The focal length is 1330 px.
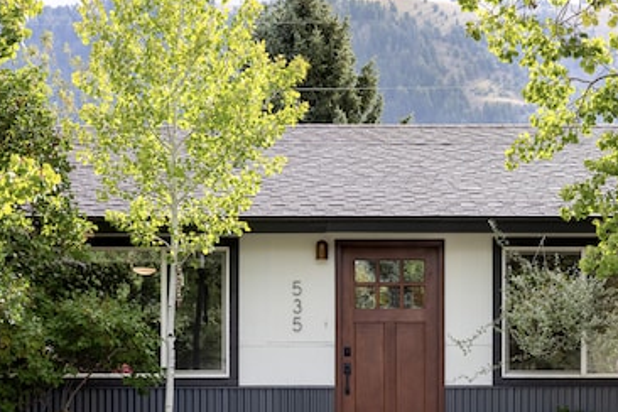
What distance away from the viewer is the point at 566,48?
10.4 metres

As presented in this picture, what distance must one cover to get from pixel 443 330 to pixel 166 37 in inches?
146

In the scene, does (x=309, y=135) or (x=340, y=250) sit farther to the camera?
(x=309, y=135)

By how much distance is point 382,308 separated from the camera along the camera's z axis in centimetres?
1257

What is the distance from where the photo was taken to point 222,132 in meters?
11.6

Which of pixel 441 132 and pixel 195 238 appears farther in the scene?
pixel 441 132

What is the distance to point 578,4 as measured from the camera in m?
10.1

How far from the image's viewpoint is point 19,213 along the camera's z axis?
10708mm

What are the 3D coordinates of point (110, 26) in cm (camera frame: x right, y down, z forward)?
(-170, -155, 1162)

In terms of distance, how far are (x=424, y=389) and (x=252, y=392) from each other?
1.62 m

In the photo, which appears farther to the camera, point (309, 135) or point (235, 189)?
point (309, 135)

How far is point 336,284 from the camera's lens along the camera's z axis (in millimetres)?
12476

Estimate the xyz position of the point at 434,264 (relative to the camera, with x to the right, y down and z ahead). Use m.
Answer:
(1.19, 0.55, 12.54)

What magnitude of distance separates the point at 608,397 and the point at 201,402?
150 inches

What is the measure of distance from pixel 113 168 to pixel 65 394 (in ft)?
7.27

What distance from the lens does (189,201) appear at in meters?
11.8

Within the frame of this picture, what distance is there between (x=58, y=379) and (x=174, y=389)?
4.27 feet

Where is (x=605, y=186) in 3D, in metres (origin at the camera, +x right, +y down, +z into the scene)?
(2.91, -0.19, 12.93)

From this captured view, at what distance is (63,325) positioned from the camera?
1140 cm

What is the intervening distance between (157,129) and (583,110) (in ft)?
12.1

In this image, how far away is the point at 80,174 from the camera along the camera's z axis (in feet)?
44.9
